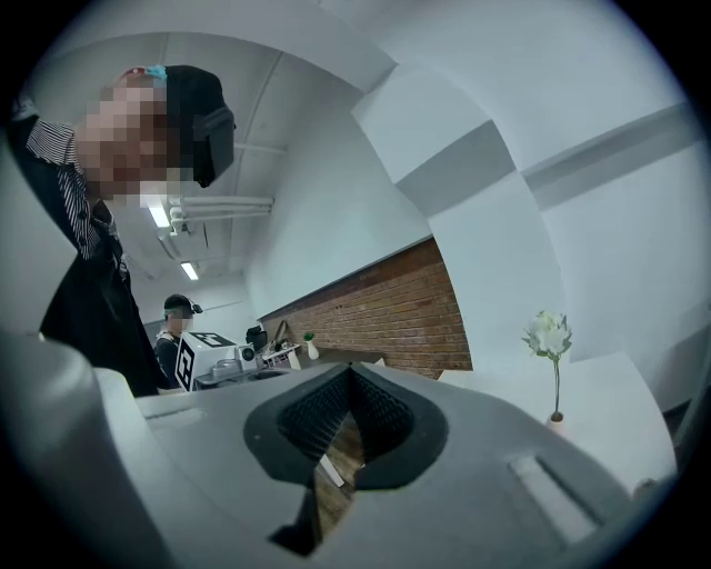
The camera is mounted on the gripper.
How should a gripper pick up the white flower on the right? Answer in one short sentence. Grip it gently by the stem and avoid squeezing the petals.
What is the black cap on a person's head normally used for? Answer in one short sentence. It is worn to cover the head and shade the eyes.
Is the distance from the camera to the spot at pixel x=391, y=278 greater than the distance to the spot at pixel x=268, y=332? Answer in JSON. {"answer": false}
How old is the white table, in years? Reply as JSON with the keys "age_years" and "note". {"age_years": null, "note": "The photo can't show how old the table is."}
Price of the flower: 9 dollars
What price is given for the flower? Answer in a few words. 9 dollars
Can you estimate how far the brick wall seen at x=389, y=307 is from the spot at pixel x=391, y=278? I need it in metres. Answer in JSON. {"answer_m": 0.196}
